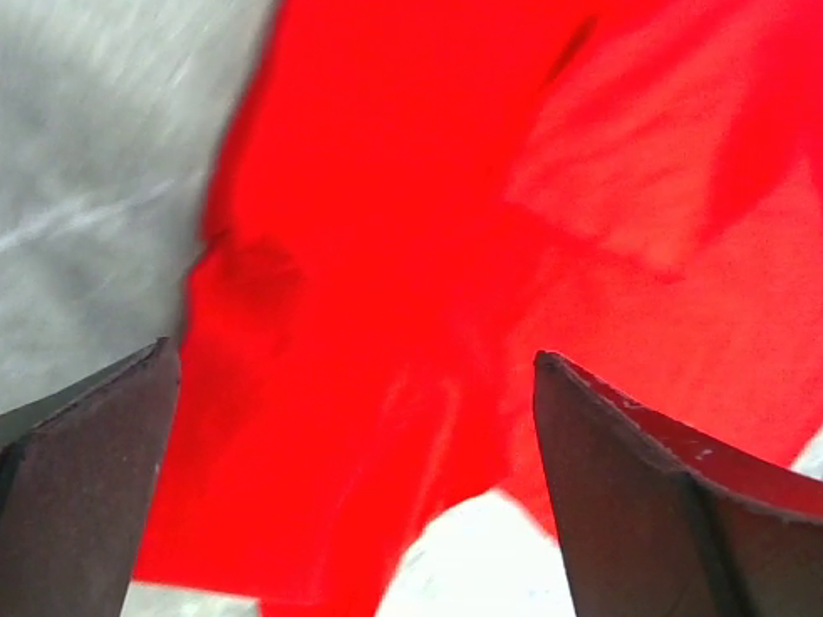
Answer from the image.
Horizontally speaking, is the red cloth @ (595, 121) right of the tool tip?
Yes.
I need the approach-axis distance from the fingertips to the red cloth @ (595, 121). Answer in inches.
5.8 in.
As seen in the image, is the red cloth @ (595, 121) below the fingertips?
No.
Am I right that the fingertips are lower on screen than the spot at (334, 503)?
No.
